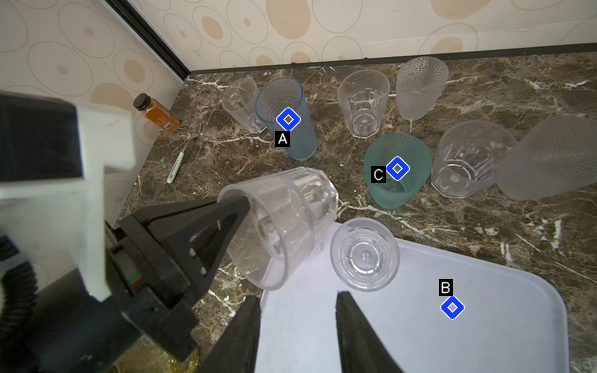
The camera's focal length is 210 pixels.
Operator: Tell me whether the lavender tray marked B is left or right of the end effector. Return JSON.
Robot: {"answer": "right"}
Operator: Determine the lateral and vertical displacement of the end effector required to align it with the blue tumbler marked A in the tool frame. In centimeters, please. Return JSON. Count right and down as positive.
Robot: {"right_cm": -1.1, "down_cm": -2.8}
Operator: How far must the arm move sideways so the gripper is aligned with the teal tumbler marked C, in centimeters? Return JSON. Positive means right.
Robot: {"right_cm": 16.7}
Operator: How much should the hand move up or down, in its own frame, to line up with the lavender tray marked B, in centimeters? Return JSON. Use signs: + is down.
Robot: {"down_cm": 18.2}
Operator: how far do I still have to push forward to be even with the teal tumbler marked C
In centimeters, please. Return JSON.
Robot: {"answer_cm": 25.5}
